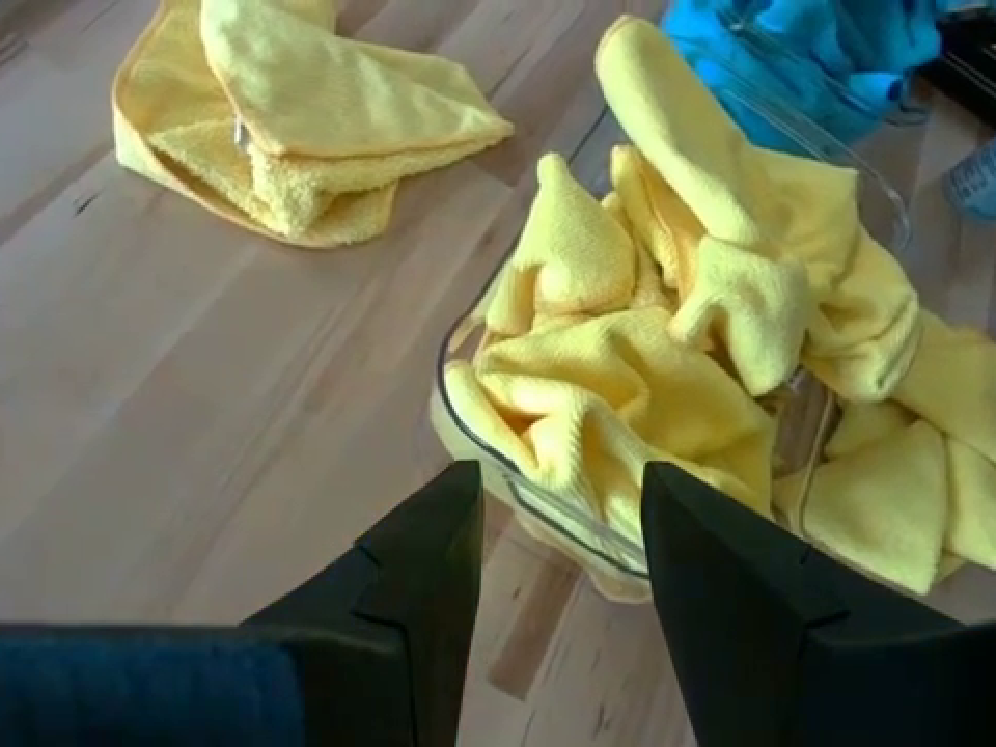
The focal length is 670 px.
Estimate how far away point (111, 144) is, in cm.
33.6
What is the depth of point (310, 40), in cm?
37.0
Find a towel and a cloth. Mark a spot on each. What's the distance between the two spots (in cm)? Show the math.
Towel: pixel (704, 283), depth ≈ 25.3 cm
Cloth: pixel (360, 113), depth ≈ 36.9 cm
Difference in the image plane ≈ 19.1 cm
Depth difference = 36.9 - 25.3 = 11.6 cm
Distance = √(difference in the image plane² + depth difference²) = √(19.1² + 11.6²) = 22.3 cm
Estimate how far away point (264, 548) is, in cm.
29.4
